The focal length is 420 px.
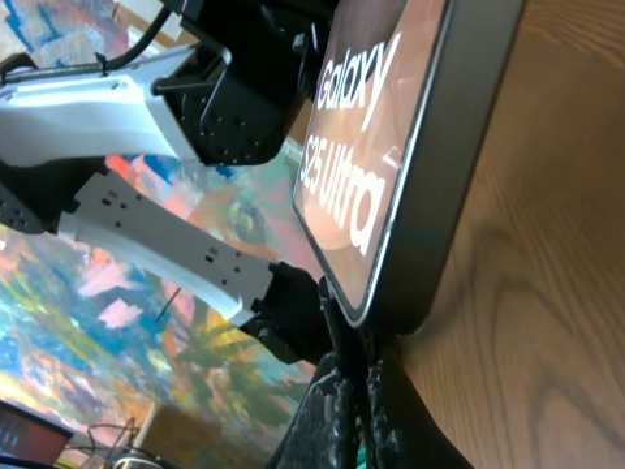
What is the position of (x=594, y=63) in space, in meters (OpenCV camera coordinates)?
(0.320, -0.195, 0.449)

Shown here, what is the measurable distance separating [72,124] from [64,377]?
1521 millimetres

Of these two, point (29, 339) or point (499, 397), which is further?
point (29, 339)

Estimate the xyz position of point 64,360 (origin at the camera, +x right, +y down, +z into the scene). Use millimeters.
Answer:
(-832, 425, 1494)

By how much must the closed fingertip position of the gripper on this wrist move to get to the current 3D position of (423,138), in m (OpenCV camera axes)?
(0.009, -0.049, -0.031)

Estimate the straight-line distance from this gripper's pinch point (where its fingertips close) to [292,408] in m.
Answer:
1.564

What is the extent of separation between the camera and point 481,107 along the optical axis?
0.203 feet

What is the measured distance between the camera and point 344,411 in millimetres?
70

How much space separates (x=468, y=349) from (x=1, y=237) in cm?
130.6

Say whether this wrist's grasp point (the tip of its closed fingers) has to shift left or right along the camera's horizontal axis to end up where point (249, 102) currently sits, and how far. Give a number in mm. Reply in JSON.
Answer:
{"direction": "left", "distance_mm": 44}

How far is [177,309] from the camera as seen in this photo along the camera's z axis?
51.86 inches

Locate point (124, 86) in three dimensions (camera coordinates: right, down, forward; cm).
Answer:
(-12.1, -9.6, 28.3)

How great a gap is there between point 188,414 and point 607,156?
1.616 meters

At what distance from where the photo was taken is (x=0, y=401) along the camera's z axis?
50.41 inches

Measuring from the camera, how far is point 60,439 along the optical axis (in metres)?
1.331

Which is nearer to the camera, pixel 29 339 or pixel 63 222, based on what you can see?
pixel 63 222

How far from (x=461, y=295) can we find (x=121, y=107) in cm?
35.2

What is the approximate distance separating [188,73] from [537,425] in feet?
1.089

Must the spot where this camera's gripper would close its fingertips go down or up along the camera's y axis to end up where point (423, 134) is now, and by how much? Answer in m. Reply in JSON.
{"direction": "up", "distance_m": 0.050}

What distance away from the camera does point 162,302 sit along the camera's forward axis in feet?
4.295

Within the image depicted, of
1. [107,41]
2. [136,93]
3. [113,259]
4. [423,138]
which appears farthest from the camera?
[113,259]

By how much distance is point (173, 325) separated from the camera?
1356 millimetres

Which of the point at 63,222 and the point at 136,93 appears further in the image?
the point at 63,222

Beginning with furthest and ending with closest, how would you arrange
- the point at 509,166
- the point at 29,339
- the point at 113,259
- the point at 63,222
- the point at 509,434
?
the point at 29,339 > the point at 113,259 > the point at 509,166 > the point at 63,222 > the point at 509,434

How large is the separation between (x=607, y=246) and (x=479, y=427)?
0.176m

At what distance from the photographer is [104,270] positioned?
49.61 inches

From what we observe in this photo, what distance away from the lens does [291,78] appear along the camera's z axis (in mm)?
246
